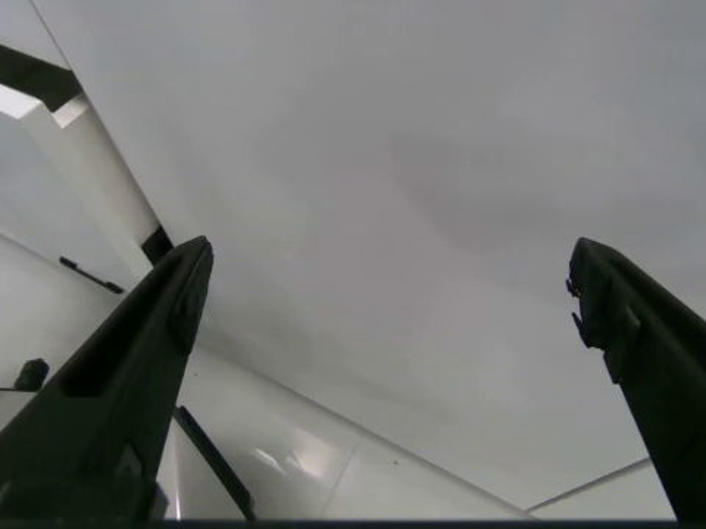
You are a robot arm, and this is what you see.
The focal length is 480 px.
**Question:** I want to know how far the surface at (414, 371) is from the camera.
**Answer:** 35.7 cm

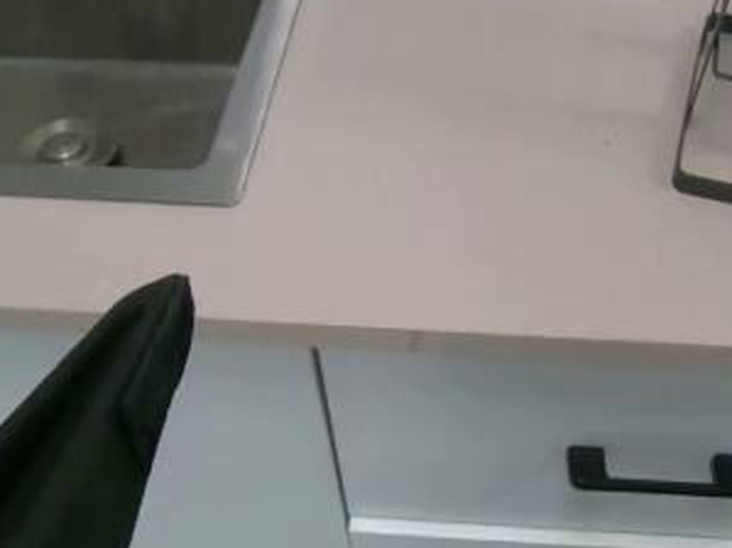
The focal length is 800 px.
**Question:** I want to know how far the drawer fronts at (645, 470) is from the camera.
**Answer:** 42.1 cm

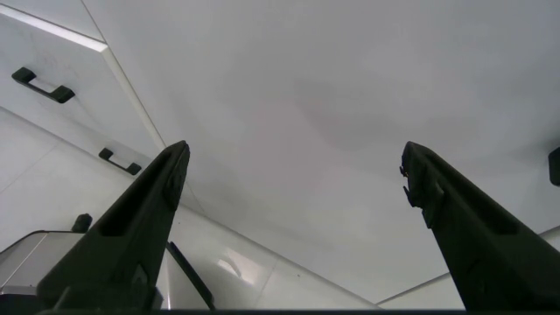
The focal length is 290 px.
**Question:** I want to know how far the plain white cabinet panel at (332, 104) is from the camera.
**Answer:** 19.6 cm

